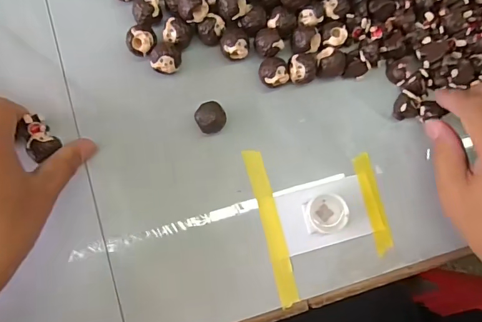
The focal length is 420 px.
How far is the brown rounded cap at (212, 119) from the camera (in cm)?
34.6
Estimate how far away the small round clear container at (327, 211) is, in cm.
34.3
